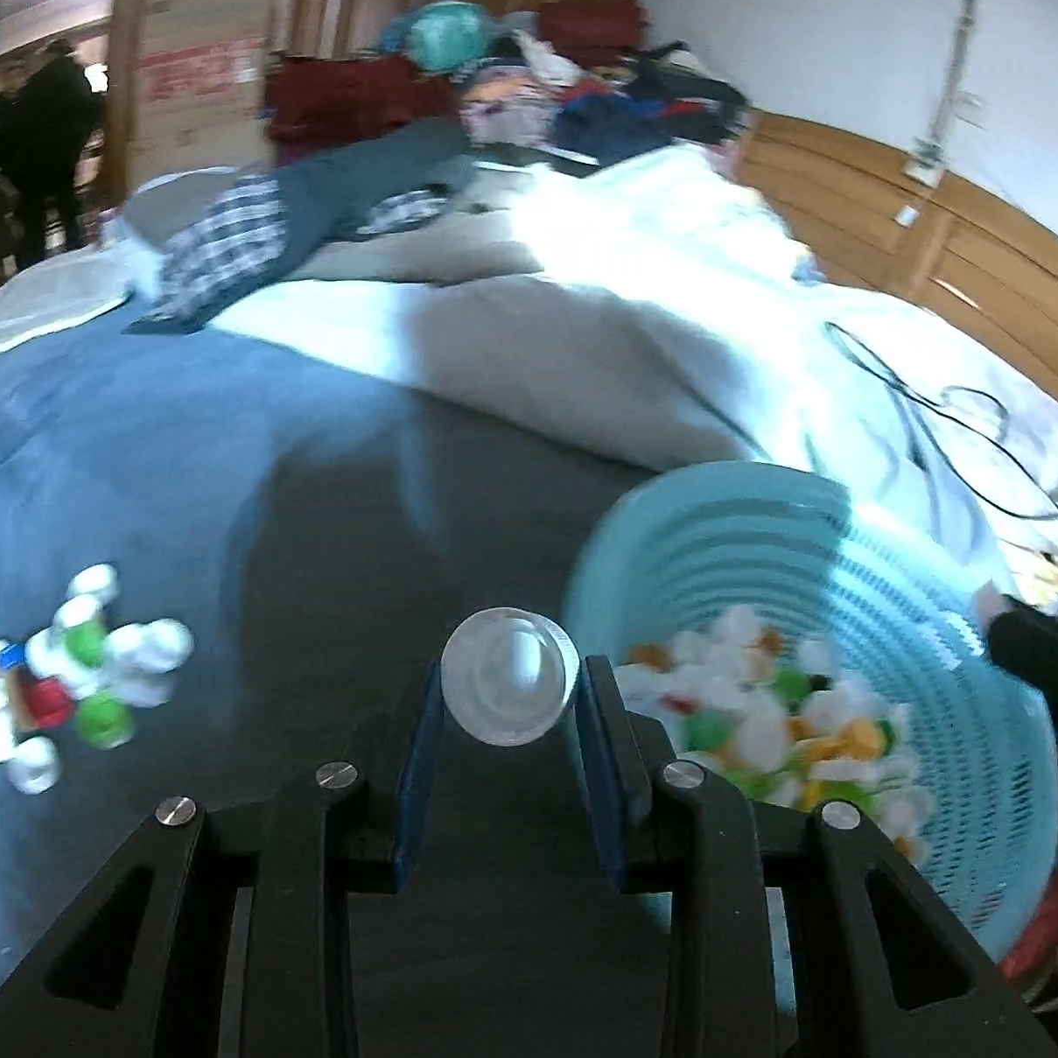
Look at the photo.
Question: what's the camera-frame offset from the turquoise perforated basket at pixel <699, 541> to the white cap at pixel <509, 667> (left/right, up/down, forward/back)? Report lengths in millimetres. Roughly is fine.
Answer: Left by 133 mm, down by 27 mm, back by 233 mm

Question: Is the white cap at pixel <509, 667> less wide than 68 mm? Yes or no?
Answer: Yes

